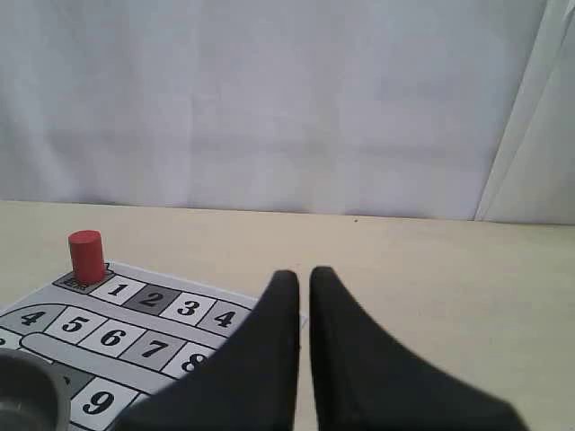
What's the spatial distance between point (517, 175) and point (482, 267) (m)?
0.186

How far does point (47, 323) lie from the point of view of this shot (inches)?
18.0

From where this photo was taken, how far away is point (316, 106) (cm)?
66.5

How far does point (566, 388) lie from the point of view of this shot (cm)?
40.1

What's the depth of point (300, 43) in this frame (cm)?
62.8

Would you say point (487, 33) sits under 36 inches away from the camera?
yes

